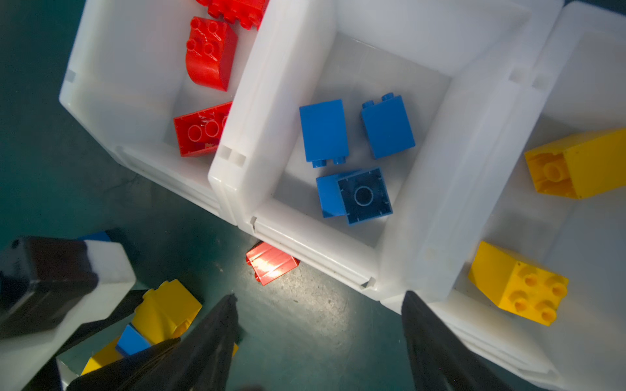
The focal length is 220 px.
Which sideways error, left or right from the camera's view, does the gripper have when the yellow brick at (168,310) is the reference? right
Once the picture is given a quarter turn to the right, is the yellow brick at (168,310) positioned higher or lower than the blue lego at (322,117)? higher
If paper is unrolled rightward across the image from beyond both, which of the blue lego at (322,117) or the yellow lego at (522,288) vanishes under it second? the yellow lego
